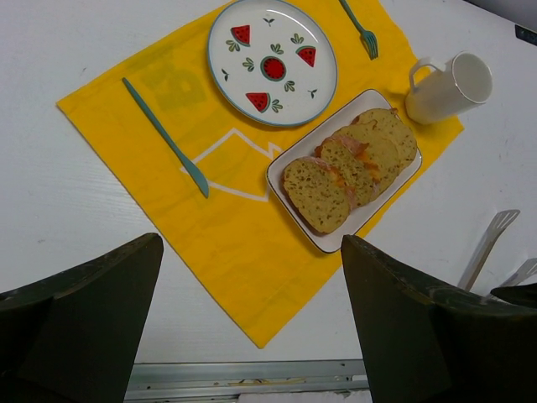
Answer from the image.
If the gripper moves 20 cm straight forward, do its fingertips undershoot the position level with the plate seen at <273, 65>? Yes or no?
Yes.
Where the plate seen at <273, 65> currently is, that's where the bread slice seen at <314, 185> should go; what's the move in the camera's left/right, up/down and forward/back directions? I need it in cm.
left 5.3, up 18.6 and forward 5.7
